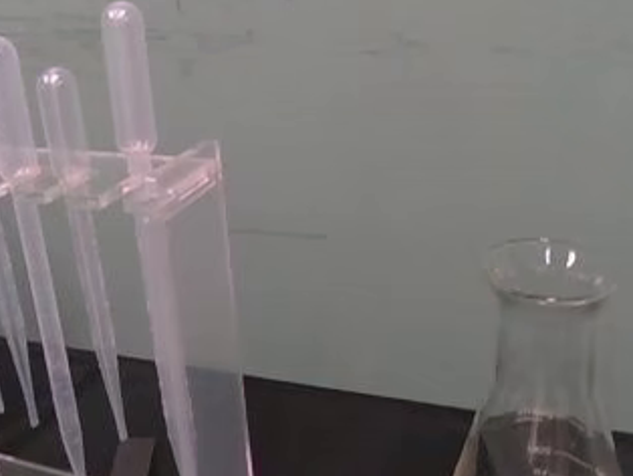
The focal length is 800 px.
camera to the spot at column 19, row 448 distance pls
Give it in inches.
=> 17.0 inches.
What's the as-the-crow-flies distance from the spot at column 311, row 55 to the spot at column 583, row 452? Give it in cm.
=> 46.2 centimetres.
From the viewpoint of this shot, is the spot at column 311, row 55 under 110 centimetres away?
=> Yep.
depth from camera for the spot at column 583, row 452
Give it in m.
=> 0.272 metres.
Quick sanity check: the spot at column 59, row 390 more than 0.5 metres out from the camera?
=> Nope.
